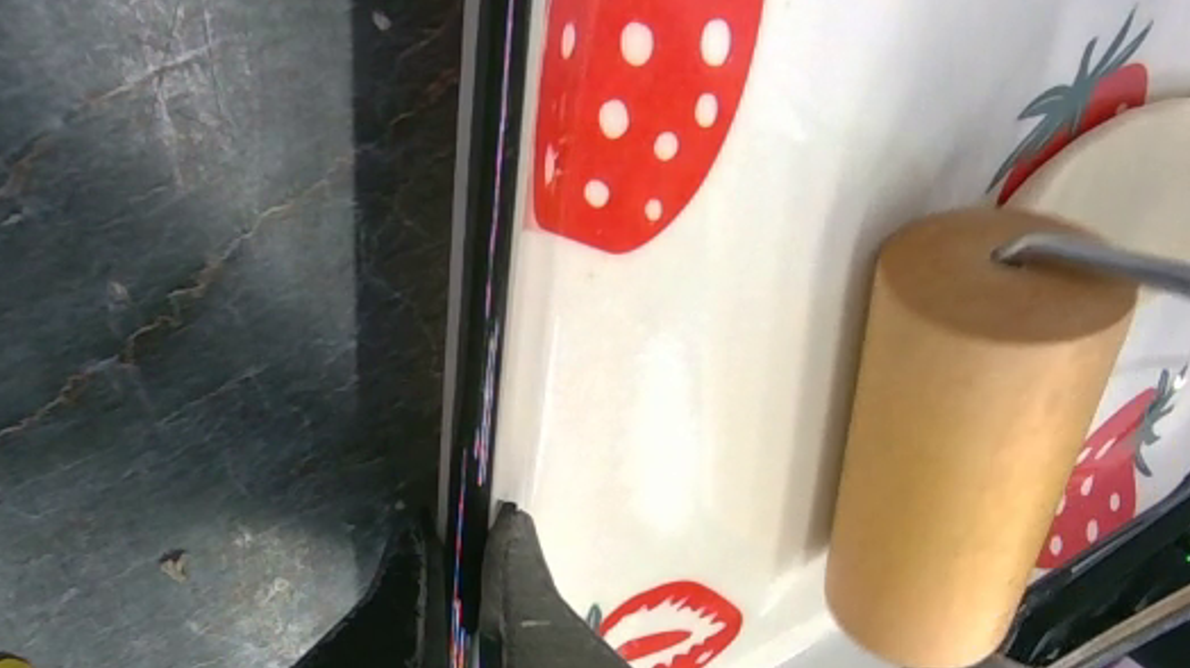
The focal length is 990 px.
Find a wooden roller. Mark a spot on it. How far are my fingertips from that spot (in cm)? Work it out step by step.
Where the fingertips would meet: pixel (465, 530), depth ≈ 14.9 cm
Wooden roller: pixel (995, 337), depth ≈ 15.7 cm
Forward = object depth - fingertip depth = 15.7 - 14.9 = 0.8 cm
Right of the fingertips ≈ 8.5 cm
Down from the fingertips ≈ -3.0 cm
Distance = √(forward² + right² + down²) = √(0.8² + 8.5² + (-3.0)²) = 9.0 cm
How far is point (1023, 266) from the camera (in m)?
0.167
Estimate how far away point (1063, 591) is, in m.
0.388
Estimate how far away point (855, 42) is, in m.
0.143
